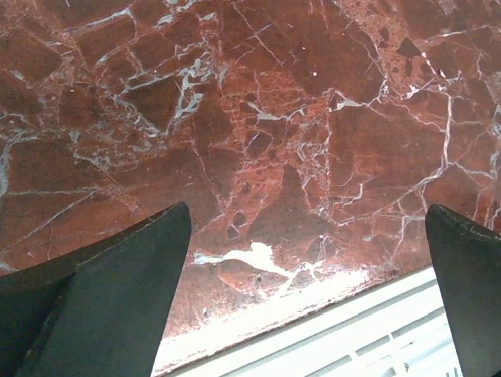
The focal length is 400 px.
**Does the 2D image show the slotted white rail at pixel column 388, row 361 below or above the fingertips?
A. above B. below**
B. below

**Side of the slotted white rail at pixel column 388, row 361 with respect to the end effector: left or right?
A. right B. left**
A. right

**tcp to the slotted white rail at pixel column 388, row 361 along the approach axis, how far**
0.6 centimeters

